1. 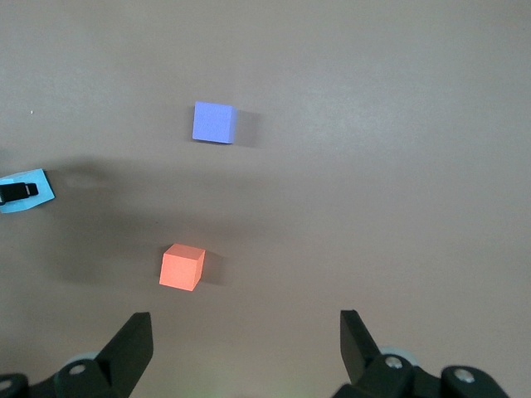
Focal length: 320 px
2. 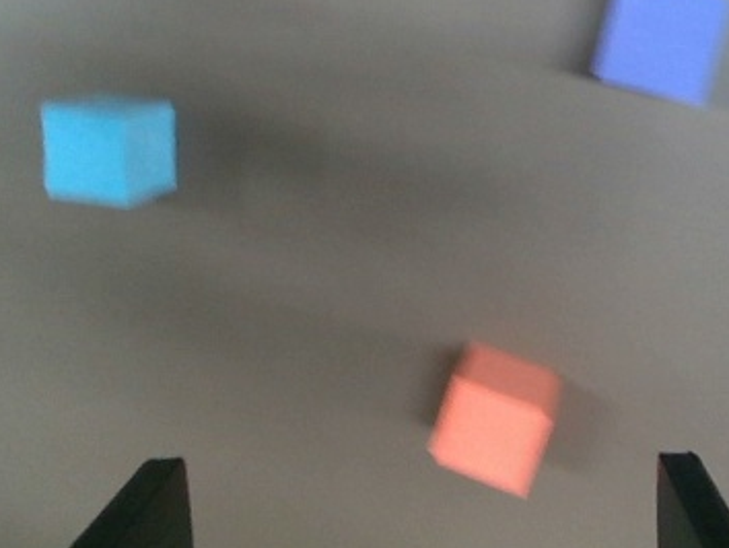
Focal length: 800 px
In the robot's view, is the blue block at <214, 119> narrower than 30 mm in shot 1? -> no
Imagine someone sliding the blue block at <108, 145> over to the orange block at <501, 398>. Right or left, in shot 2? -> right
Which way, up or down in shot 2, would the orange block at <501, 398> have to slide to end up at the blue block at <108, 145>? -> up
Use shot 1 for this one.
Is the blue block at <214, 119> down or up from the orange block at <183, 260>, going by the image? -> up
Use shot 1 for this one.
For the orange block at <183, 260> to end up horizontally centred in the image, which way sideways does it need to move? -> right
